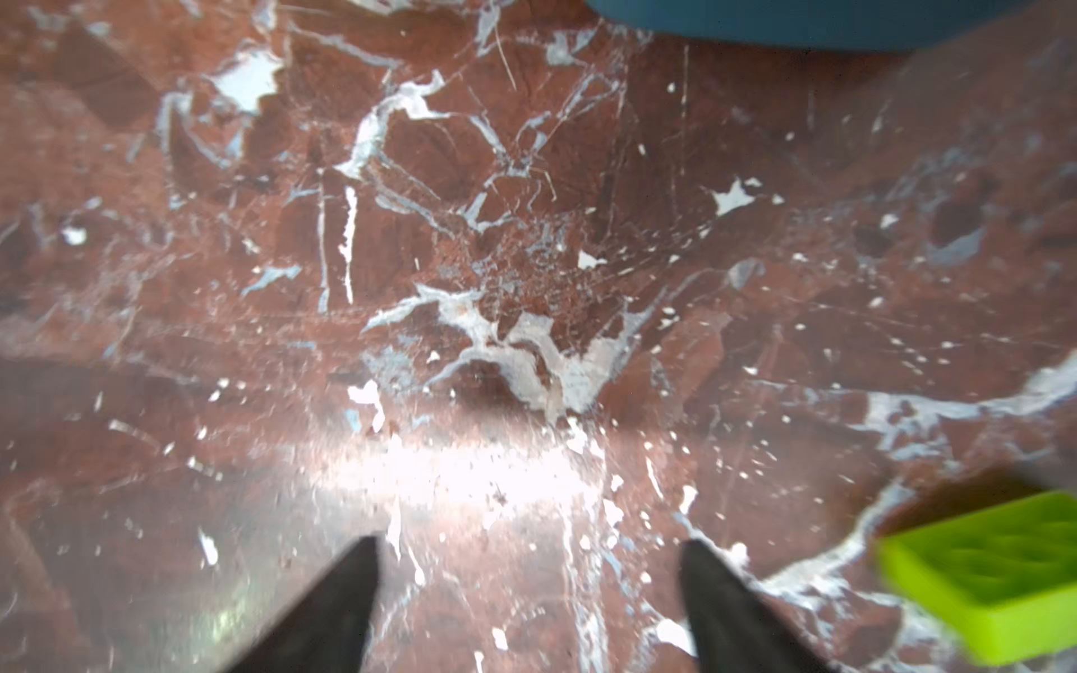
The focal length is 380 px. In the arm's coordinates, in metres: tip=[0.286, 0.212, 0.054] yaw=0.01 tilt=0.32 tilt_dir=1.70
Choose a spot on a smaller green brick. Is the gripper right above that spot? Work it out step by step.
Smaller green brick: at (948, 568)
Going straight down, the gripper lands at: (525, 466)
Error right in the picture ≈ 0.138 m
Error up in the picture ≈ -0.024 m
Picture right, in the arm's axes = (cos(yaw), sin(yaw)) = (cos(0.01), sin(0.01)) = (1.000, 0.010)
Picture up, in the arm's axes = (-sin(yaw), cos(yaw)) = (-0.010, 1.000)
Move = error right × picture right + error up × picture up = 0.138 × (1.000, 0.010) + (-0.024) × (-0.010, 1.000) = (0.138, -0.023) m
Target = tip + move = (0.286, 0.212) + (0.138, -0.023) = (0.424, 0.189) m
Length of the move = √(0.138² + (-0.023)²) = 0.140 m
Lined up (within 0.02 m)? 0.140 ≥ 0.02, so no
